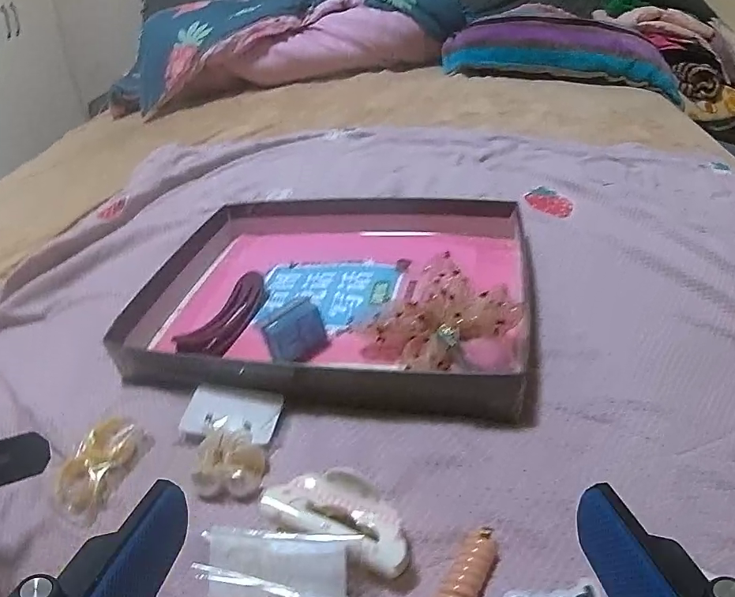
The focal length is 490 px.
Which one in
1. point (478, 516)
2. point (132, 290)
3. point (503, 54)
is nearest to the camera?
point (478, 516)

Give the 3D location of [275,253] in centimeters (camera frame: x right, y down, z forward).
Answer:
(-9.1, -4.6, 47.3)

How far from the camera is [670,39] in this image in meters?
1.19

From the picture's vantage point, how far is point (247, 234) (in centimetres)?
51.2

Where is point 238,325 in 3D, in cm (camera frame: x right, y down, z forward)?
(-10.3, 2.0, 37.5)

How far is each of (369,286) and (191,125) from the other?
2.996 feet

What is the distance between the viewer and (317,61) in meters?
1.24

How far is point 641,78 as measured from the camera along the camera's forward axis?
1004 mm

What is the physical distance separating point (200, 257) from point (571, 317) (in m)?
0.34

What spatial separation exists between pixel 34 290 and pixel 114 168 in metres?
0.55

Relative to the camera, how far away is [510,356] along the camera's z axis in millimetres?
277

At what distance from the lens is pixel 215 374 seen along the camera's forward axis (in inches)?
12.16

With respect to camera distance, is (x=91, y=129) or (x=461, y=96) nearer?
(x=461, y=96)

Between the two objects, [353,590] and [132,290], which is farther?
[132,290]

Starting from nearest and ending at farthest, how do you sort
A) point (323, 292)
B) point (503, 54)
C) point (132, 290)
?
point (323, 292)
point (132, 290)
point (503, 54)

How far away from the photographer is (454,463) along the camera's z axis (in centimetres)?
25.3

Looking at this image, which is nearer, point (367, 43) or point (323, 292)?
point (323, 292)

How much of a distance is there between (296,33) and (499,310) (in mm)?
1247

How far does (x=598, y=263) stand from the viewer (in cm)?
39.0

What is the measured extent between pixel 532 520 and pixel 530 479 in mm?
25

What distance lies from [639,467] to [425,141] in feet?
1.81

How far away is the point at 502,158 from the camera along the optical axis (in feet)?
2.00

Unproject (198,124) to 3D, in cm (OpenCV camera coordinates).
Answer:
(-40.6, -42.8, 107.3)
